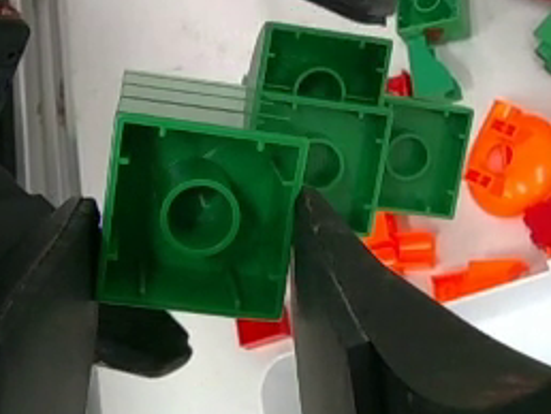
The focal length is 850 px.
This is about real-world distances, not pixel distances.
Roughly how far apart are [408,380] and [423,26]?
348mm

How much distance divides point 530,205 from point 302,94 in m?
0.213

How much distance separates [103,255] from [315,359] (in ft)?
0.148

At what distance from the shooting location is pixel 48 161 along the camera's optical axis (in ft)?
1.723

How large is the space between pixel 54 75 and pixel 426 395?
1.686ft

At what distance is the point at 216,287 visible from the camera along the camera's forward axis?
145 mm

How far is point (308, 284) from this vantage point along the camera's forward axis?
0.113 metres

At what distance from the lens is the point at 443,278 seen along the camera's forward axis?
0.377 meters

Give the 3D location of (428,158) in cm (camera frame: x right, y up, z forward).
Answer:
(3.5, 1.1, 19.5)

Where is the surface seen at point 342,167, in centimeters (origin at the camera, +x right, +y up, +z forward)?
(1.4, 0.8, 17.4)

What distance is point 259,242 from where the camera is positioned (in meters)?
0.146

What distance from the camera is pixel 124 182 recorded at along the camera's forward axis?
13.8 centimetres

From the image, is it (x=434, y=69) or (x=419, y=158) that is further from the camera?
(x=434, y=69)

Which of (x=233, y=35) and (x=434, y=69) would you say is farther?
(x=233, y=35)

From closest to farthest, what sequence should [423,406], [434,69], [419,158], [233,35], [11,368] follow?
[423,406] → [11,368] → [419,158] → [434,69] → [233,35]

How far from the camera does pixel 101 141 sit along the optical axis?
0.512 meters

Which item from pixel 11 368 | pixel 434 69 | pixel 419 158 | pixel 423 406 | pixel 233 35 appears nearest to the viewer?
pixel 423 406

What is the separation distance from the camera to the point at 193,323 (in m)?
0.442

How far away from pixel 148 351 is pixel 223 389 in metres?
0.254

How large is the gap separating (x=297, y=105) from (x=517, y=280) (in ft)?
0.616

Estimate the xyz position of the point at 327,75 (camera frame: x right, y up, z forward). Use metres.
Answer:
(0.011, 0.029, 0.183)

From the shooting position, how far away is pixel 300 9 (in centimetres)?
46.7
